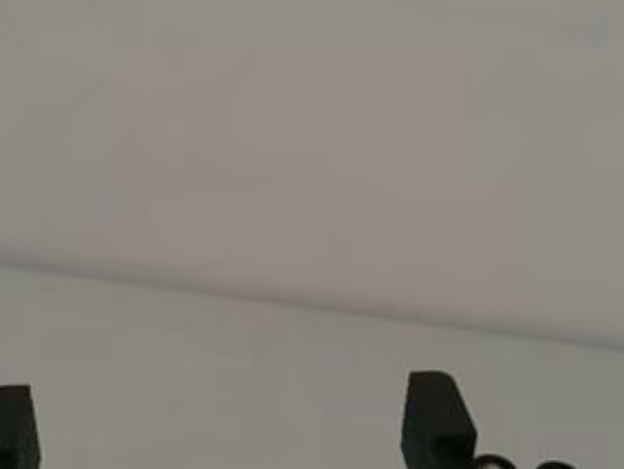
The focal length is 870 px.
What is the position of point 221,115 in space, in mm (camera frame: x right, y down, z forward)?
(-49, -62, 460)

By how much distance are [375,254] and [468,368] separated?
82 mm

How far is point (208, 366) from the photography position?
0.43m

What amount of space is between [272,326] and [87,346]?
3.97 inches

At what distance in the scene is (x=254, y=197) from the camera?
0.48 m

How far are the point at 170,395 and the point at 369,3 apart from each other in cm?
21.0

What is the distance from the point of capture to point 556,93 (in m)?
0.44

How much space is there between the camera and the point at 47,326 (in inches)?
17.54

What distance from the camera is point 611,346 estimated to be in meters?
0.50

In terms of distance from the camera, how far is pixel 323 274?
0.50m

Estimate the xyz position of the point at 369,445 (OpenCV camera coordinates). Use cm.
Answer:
(2.5, 9.7, 39.9)

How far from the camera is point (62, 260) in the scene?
1.677 feet

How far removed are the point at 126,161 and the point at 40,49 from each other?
7.5 cm

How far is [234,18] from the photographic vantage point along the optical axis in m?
0.43

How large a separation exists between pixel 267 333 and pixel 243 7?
168mm

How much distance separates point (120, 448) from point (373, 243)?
18.7 cm

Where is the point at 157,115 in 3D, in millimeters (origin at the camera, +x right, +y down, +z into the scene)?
(-83, -64, 462)

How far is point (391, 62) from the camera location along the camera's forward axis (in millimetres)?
440
